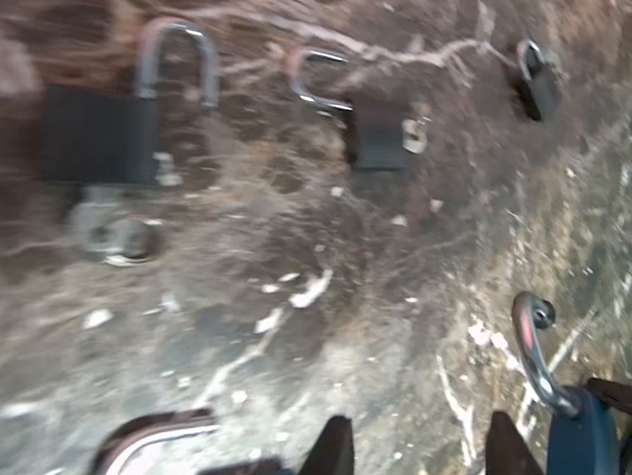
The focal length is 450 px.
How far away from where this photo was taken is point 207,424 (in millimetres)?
193

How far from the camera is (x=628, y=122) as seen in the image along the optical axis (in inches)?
14.43

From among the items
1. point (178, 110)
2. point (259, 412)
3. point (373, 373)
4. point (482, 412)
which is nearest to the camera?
point (178, 110)

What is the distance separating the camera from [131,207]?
17.4 centimetres

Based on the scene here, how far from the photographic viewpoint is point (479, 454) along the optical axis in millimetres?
275

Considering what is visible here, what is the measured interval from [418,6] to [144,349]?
197mm

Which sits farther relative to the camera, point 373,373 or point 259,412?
point 373,373

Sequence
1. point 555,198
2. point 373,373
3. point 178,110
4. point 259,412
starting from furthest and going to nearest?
point 555,198
point 373,373
point 259,412
point 178,110

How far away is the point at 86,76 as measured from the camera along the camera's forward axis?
164mm

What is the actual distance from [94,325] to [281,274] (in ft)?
0.22

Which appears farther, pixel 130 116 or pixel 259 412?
pixel 259 412

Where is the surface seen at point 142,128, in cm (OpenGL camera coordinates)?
(-5.5, 3.5, -16.3)

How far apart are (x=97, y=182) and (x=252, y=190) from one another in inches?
2.18

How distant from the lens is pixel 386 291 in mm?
233

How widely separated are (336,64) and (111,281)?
0.12 m

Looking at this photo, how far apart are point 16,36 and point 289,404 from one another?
0.16 m

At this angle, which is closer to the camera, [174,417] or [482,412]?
[174,417]

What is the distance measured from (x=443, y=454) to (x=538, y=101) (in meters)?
0.21

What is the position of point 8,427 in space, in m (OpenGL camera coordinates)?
(-0.087, -0.051, -0.165)

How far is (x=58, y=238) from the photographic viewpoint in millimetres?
165

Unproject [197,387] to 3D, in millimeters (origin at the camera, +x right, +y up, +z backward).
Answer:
(-41, -51, -191)

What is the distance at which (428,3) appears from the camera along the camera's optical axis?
23.5 cm

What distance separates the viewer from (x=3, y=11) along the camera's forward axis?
0.502 ft
